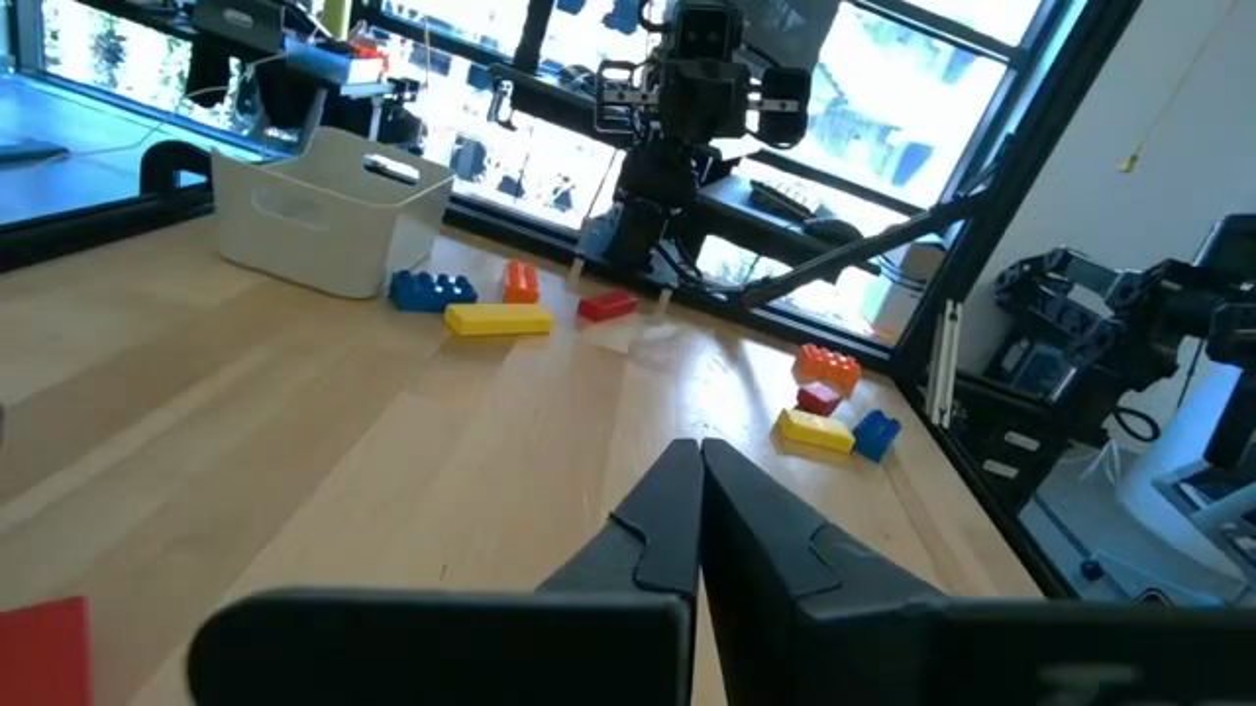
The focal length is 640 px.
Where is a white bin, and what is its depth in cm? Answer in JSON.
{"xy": [324, 224], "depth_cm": 46.2}
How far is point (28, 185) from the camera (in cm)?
237.2
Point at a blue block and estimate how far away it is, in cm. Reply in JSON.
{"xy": [420, 293], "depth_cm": 51.6}
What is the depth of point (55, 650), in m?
0.20
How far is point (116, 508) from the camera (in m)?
0.27
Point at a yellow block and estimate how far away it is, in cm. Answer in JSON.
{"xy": [477, 320], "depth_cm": 51.1}
